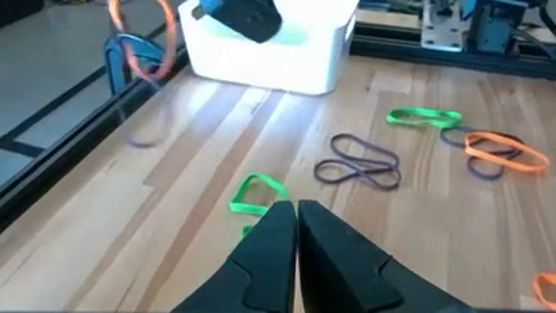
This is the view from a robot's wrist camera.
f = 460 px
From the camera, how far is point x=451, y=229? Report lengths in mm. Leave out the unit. 347
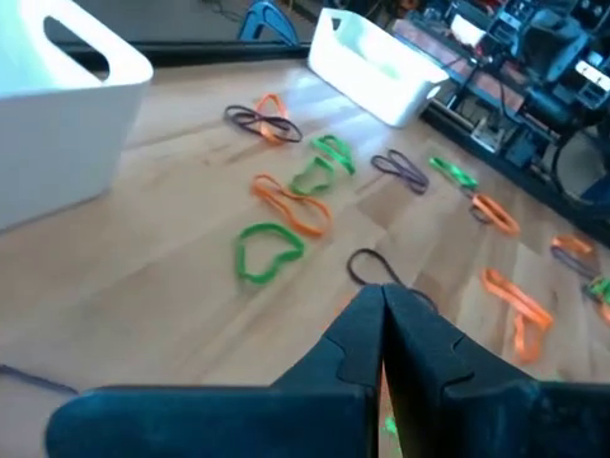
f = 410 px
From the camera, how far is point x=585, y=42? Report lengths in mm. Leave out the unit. 426
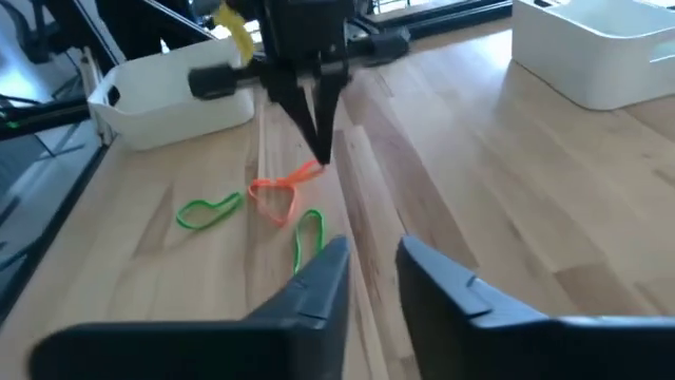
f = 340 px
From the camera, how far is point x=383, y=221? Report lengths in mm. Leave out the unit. 306
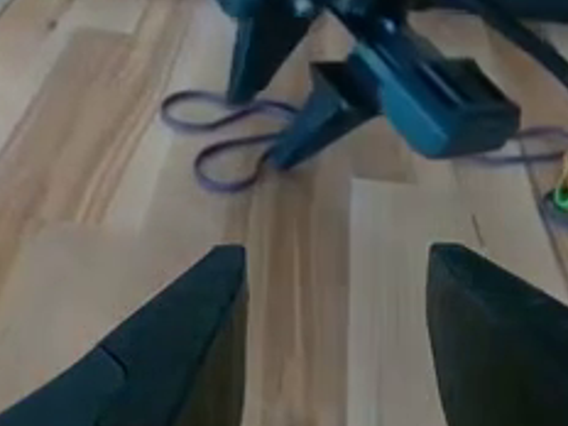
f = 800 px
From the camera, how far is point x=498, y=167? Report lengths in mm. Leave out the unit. 395
